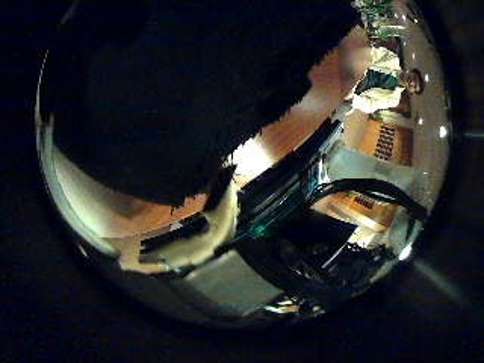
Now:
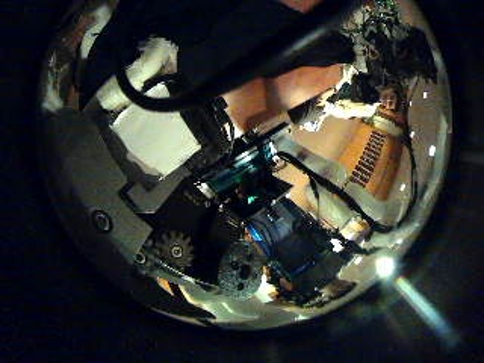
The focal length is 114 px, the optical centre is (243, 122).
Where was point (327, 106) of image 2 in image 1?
[355, 99]
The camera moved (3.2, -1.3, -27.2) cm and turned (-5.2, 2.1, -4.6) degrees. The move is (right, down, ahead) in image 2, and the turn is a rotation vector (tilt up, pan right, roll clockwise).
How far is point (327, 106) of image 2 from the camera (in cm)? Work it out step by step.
Same point in image 1: (355, 99)
Lens distortion: too large to triangulate
Estimated depth ~ 85.0 cm
